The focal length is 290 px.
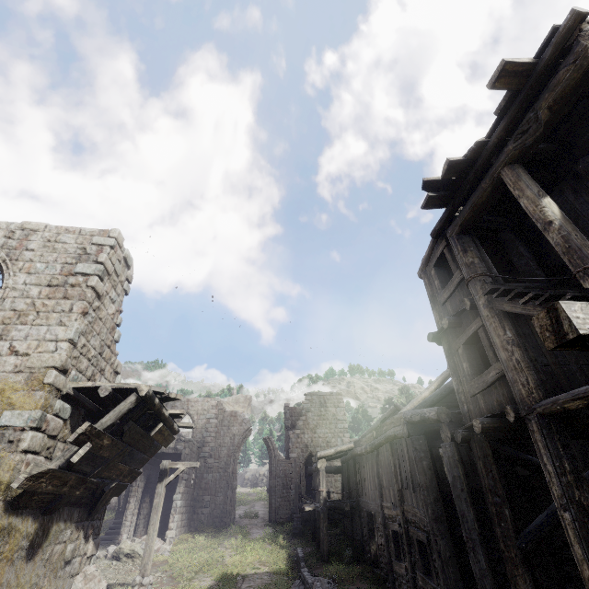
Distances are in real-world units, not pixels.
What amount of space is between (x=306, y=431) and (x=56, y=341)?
1042 inches

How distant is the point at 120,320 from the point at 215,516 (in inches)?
913

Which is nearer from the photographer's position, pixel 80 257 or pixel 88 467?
pixel 88 467

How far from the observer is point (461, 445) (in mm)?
9883

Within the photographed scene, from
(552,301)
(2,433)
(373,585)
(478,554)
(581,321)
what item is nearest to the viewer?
(581,321)

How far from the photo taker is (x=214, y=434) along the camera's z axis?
1110 inches

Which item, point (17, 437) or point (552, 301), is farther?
point (17, 437)

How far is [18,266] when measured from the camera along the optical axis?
27.7 ft

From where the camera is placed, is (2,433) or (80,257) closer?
(2,433)

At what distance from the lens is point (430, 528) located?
8539 mm

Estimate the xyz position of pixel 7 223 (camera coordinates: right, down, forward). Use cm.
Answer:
(-903, -225, 927)

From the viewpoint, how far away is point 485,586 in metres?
6.25

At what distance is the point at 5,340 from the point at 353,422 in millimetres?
78473

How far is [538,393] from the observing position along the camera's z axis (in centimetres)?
577

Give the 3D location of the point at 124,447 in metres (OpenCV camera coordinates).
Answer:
(-4.86, 4.39, 8.44)

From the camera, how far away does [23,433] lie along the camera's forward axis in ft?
20.4

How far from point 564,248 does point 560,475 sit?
3.96 metres

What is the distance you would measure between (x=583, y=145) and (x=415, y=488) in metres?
10.7

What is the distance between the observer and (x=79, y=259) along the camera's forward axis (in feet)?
29.3

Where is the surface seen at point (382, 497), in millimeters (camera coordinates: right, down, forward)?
(3831, 8845, 12836)

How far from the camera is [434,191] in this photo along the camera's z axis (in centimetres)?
828

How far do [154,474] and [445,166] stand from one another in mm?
29631

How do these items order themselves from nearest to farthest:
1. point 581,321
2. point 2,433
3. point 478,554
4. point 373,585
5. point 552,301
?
point 581,321 → point 552,301 → point 2,433 → point 478,554 → point 373,585
